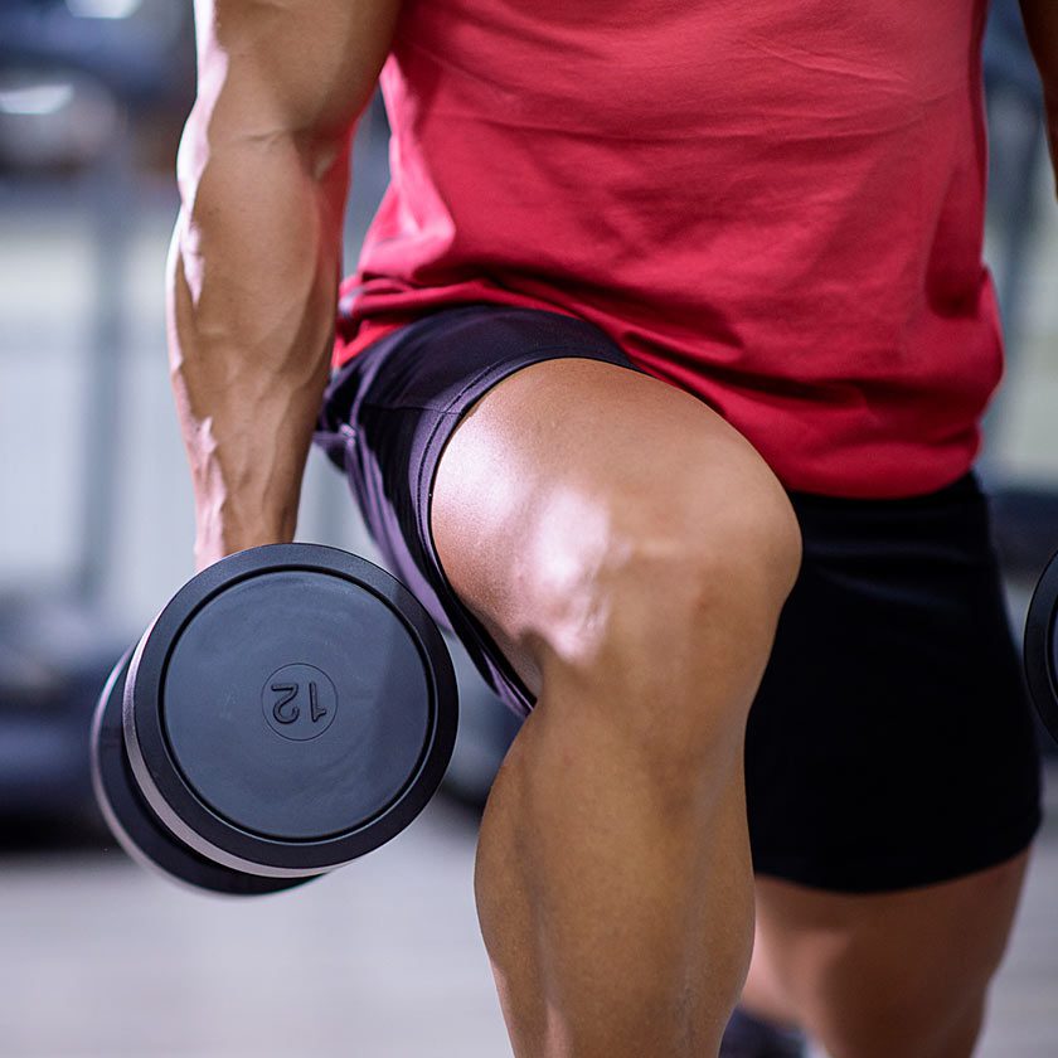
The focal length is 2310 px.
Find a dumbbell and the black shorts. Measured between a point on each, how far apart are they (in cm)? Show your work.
Dumbbell: pixel (275, 721), depth ≈ 104.2 cm
Black shorts: pixel (847, 648), depth ≈ 131.8 cm
Gap across the image ≈ 29.7 cm
Depth gap = 131.8 - 104.2 = 27.6 cm
Total distance = √(gap across the image² + depth gap²) = √(29.7² + 27.6²) = 40.5 cm
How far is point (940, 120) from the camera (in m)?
1.207
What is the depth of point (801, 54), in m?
1.158
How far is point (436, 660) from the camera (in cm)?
106.4
